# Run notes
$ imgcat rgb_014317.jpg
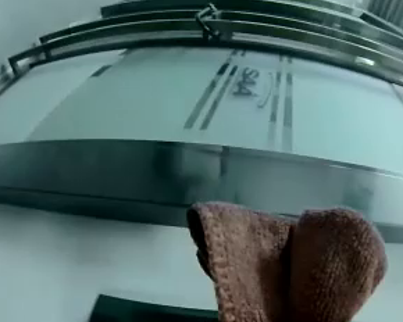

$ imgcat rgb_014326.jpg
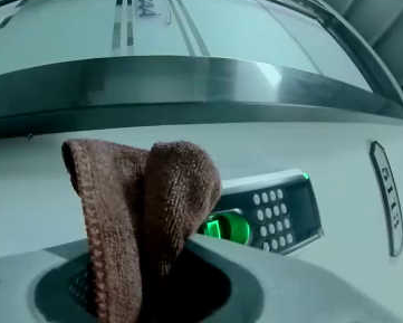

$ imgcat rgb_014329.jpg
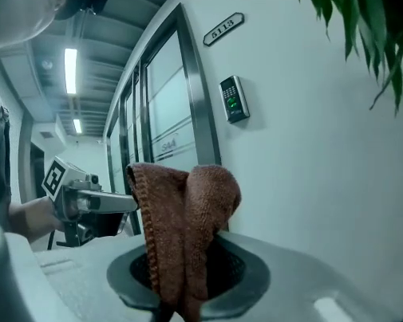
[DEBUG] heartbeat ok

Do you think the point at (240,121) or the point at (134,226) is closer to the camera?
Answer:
The point at (240,121).
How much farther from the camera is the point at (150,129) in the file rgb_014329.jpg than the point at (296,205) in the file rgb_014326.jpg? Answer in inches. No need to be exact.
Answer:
39 inches.
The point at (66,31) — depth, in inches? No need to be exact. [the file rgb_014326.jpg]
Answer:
About 10 inches.
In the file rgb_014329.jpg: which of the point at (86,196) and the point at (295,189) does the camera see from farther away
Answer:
The point at (295,189).
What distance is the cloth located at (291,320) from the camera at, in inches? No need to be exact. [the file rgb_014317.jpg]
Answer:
About 2 inches.
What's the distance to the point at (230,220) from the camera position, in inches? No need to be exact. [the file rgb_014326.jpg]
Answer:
About 5 inches.
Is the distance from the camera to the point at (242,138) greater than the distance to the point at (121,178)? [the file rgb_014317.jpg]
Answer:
Yes.
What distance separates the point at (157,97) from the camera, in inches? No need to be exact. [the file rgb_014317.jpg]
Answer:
About 23 inches.
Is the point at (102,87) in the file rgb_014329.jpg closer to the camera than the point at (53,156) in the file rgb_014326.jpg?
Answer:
No.
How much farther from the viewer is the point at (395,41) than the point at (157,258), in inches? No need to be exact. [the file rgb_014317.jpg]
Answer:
About 39 inches.
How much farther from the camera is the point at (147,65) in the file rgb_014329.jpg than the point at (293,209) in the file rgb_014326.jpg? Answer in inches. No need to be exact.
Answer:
40 inches.
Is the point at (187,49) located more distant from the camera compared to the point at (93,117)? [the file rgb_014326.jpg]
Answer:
Yes.
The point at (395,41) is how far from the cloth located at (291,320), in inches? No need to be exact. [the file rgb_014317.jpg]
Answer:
About 85 inches.
